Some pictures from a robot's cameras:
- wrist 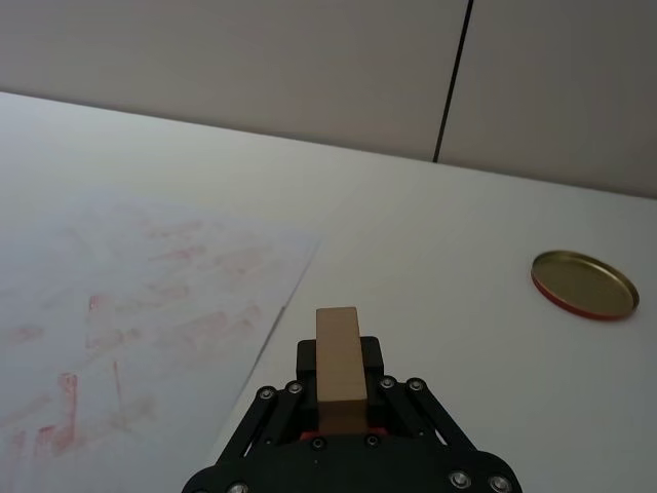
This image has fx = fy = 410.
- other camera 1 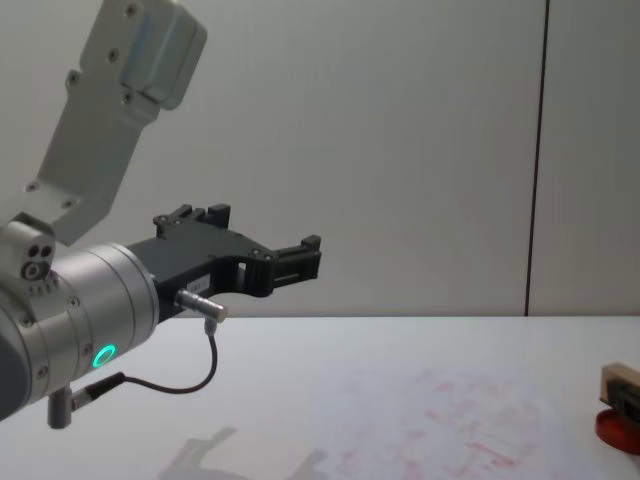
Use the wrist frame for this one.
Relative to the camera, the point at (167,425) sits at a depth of 184 mm.
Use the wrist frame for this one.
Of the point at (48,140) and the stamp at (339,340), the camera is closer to the stamp at (339,340).
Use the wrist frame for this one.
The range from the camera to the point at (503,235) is 305 mm.
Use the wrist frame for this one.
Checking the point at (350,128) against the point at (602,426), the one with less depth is the point at (602,426).
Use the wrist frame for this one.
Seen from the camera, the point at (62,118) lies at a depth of 433 mm.
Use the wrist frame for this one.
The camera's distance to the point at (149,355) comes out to 212 mm.
